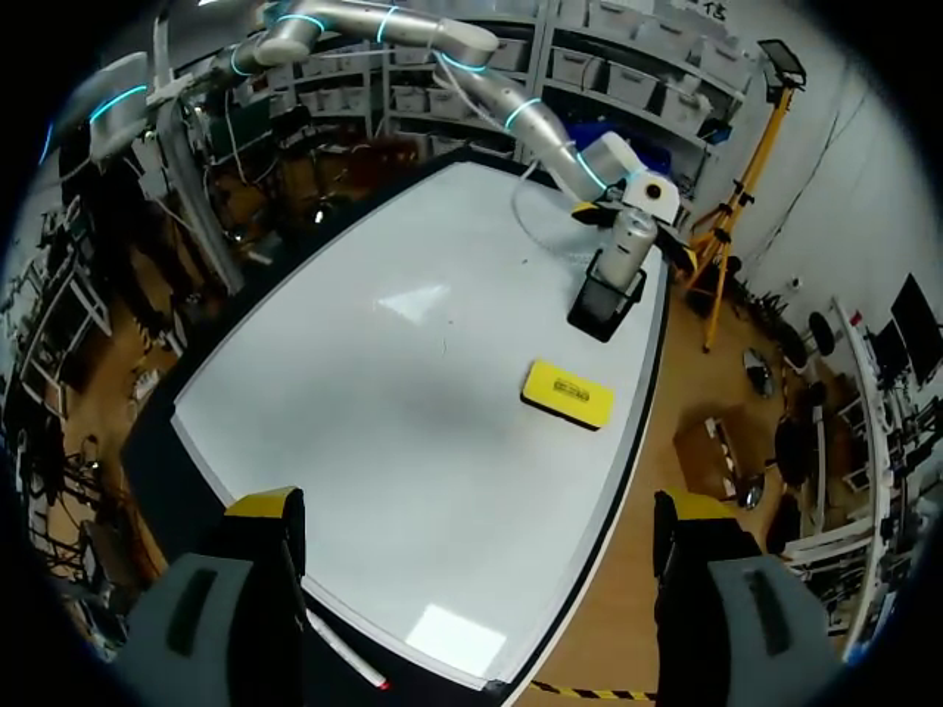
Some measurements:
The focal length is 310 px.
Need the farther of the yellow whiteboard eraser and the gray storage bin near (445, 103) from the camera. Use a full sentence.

Between the yellow whiteboard eraser and the gray storage bin near (445, 103), the more distant from the lens is the gray storage bin.

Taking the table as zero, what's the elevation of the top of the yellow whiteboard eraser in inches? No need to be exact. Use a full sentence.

The top of the yellow whiteboard eraser is 1 inch above the table.

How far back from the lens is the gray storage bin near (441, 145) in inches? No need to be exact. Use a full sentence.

The gray storage bin near (441, 145) appears at a camera distance of 75 inches.

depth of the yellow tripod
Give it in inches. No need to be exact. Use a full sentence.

From the lens, the yellow tripod is about 51 inches away.

